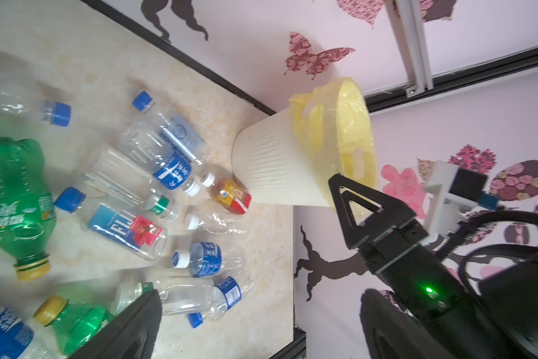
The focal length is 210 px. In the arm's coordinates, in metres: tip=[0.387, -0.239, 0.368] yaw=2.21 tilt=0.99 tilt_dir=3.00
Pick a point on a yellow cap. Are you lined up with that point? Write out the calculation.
Yellow cap: pixel (54, 304)
Spot straight below the gripper: (85, 245)
Offset right in the picture: about -0.031 m
Offset up in the picture: about -0.063 m
Picture right, in the arm's axes = (cos(yaw), sin(yaw)) = (cos(2.21), sin(2.21)) = (-0.597, 0.803)
Picture up, in the arm's axes = (-sin(yaw), cos(yaw)) = (-0.803, -0.597)
Move = offset right * picture right + offset up * picture up = -0.031 * (-0.597, 0.803) + (-0.063) * (-0.803, -0.597) = (0.069, 0.013) m
New position = tip + move = (0.387, -0.239) + (0.069, 0.013) = (0.456, -0.226) m
Length of the move = sqrt(0.069^2 + 0.013^2) = 0.070 m
Lined up (within 0.02 m)? 0.070 >= 0.02, so no
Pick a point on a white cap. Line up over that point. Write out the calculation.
White cap: pixel (182, 255)
Spot straight below the gripper: (85, 245)
Offset right in the picture: about 0.142 m
Offset up in the picture: about -0.025 m
Picture right, in the arm's axes = (cos(yaw), sin(yaw)) = (cos(2.21), sin(2.21)) = (-0.597, 0.803)
Picture up, in the arm's axes = (-sin(yaw), cos(yaw)) = (-0.803, -0.597)
Move = offset right * picture right + offset up * picture up = 0.142 * (-0.597, 0.803) + (-0.025) * (-0.803, -0.597) = (-0.065, 0.129) m
New position = tip + move = (0.387, -0.239) + (-0.065, 0.129) = (0.322, -0.110) m
Length of the move = sqrt((-0.065)^2 + 0.129^2) = 0.144 m
Lined up already (within 0.02 m)? 0.144 >= 0.02, so no
